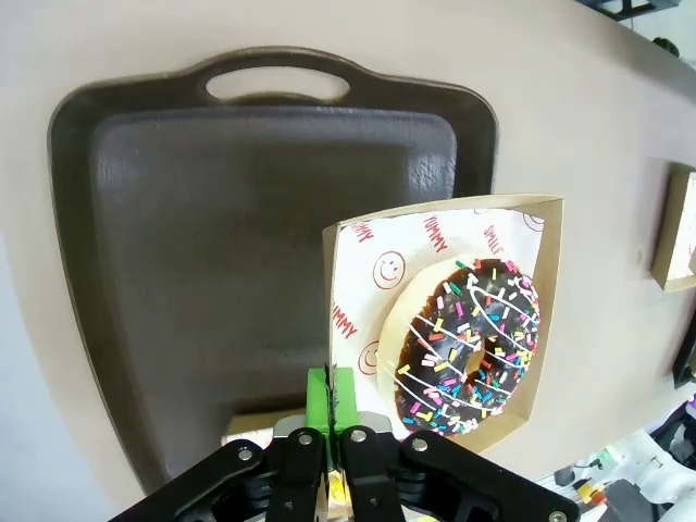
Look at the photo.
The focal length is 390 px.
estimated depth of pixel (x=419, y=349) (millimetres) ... 150
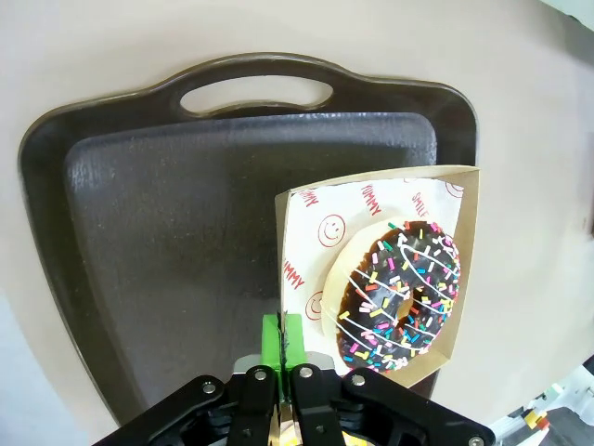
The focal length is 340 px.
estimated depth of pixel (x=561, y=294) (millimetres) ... 348
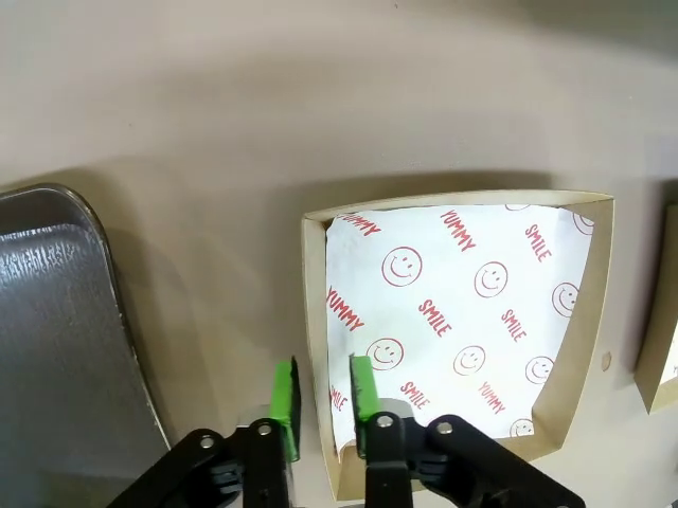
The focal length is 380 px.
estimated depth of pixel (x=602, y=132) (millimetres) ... 155
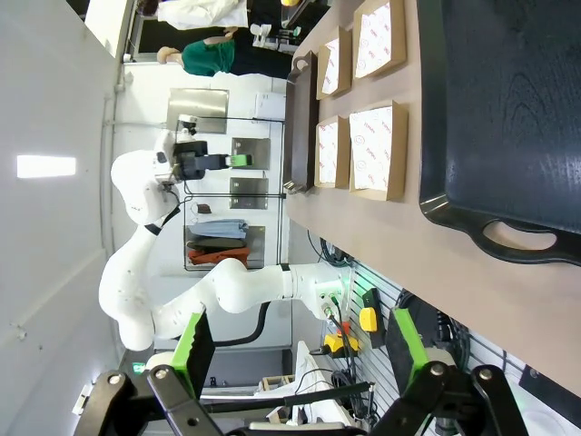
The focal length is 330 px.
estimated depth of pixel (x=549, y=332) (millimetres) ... 210
